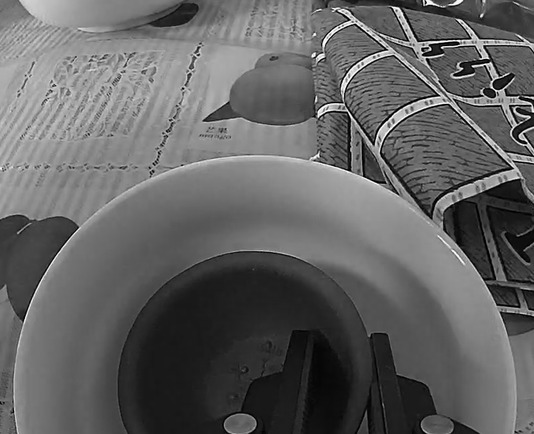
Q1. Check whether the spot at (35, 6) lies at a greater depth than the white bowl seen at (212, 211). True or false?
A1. True

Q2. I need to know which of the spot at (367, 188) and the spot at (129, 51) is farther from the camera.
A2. The spot at (129, 51)

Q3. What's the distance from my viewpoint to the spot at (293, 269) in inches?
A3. Around 4.6in

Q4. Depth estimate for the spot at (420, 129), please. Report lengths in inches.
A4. Around 5.0in

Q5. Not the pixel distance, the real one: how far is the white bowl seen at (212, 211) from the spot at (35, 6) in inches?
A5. Around 10.2in

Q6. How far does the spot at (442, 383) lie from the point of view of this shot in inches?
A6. Around 3.8in

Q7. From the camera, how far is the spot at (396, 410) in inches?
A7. Around 3.0in

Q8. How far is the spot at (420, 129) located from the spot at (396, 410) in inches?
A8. Around 3.5in

